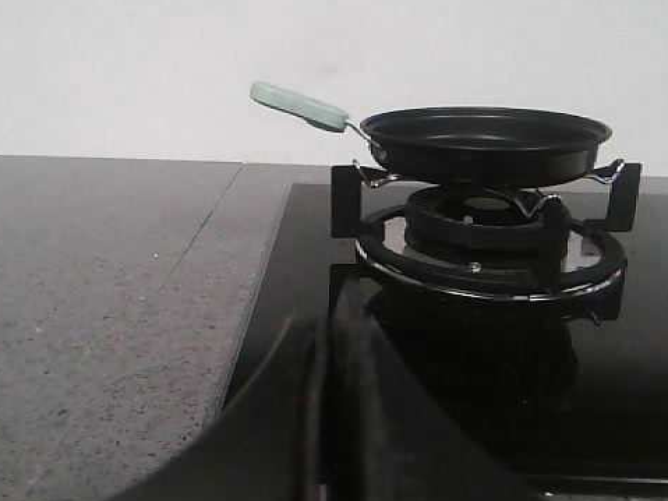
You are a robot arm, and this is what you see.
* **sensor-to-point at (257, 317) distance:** 378 millimetres
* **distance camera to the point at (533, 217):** 409 millimetres
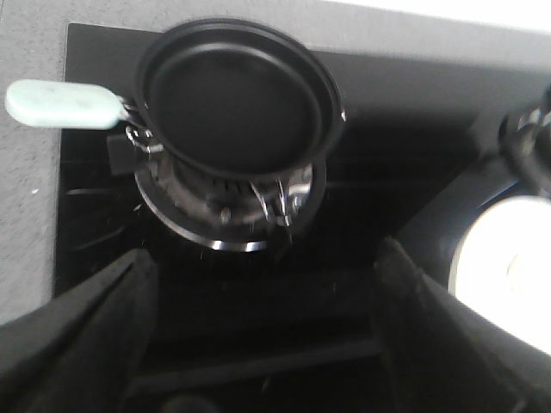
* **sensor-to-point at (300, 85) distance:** 378 millimetres
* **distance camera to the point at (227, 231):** 358 millimetres
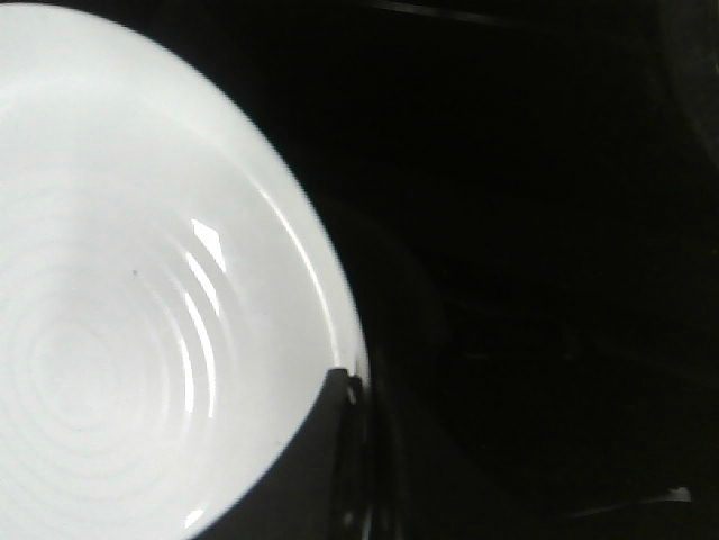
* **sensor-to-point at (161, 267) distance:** 148 millimetres
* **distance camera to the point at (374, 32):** 190 millimetres
